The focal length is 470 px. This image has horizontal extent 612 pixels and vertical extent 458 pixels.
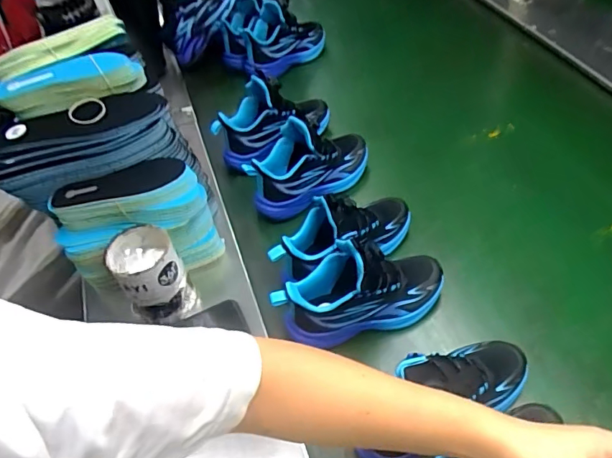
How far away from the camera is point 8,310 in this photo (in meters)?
0.25

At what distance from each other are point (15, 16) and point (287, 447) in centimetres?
125.4

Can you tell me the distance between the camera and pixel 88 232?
0.68 meters

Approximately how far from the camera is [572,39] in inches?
42.06

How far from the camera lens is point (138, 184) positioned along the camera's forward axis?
65.6cm

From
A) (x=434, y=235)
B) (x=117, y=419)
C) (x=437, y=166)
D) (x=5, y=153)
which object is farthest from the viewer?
(x=437, y=166)

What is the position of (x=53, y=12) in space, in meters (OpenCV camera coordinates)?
(-0.485, -0.416, 0.994)

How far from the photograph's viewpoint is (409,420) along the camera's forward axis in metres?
0.30

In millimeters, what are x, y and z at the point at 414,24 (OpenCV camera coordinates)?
(303, -563, 1322)

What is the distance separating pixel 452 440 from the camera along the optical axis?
0.997ft

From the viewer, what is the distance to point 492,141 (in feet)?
2.88

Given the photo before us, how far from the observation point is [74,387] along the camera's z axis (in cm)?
24.0

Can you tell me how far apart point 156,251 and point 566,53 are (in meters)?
0.99

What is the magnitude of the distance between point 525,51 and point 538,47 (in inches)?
1.16

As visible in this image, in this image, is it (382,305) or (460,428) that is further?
(382,305)

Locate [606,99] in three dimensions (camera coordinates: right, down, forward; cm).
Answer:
(63.5, -27.3, 95.8)

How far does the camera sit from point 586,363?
22.07 inches

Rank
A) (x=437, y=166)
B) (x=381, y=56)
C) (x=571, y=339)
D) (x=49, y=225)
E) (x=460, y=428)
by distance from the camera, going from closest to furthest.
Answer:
(x=460, y=428), (x=571, y=339), (x=437, y=166), (x=49, y=225), (x=381, y=56)

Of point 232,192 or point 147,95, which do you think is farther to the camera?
point 232,192

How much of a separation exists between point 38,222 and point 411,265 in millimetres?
840

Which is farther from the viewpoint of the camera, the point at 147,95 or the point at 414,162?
the point at 414,162

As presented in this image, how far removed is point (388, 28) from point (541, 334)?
1.04 m

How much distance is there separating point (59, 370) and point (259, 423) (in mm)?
138
